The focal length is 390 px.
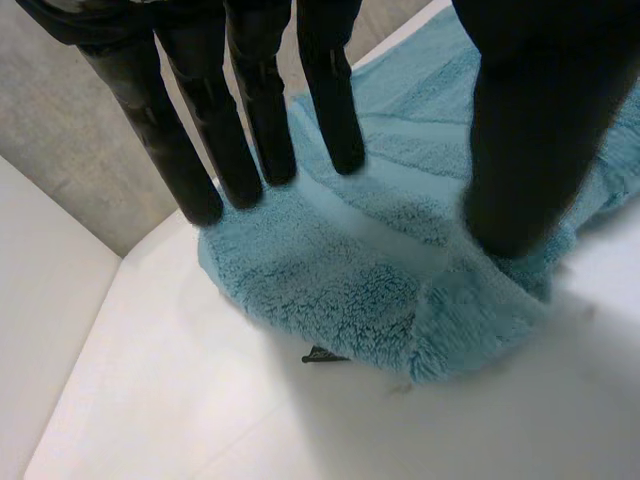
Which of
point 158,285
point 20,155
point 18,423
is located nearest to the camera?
point 18,423

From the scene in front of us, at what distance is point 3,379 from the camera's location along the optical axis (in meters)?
0.31

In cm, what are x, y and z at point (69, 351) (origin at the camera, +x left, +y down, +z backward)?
(24.9, 10.7, -38.5)

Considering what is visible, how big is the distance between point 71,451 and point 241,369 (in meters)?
0.14

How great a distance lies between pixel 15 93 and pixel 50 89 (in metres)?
0.04

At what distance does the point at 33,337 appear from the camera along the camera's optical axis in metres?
0.36

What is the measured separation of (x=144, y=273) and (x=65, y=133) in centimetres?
27.2

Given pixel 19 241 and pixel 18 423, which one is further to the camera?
pixel 19 241

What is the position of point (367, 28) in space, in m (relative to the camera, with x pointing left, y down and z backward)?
(-0.076, -0.349, -0.634)

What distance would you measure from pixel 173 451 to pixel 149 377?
0.08 meters

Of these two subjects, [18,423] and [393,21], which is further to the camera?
[393,21]

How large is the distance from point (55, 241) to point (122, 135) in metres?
0.19

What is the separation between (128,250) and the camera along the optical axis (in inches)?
25.68

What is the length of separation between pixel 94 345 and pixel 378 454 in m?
0.34

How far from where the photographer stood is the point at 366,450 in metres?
0.14

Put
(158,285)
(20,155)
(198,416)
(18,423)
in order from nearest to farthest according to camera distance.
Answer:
(198,416)
(18,423)
(158,285)
(20,155)

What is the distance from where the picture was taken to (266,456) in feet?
0.53

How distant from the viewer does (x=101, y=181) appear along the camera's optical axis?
23.88 inches

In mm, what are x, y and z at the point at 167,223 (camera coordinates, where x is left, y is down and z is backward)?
(241, -31, -616)

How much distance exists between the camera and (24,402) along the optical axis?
0.31m

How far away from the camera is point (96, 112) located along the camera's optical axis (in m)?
0.57

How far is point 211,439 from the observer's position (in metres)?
0.19

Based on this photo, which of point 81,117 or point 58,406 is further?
point 81,117
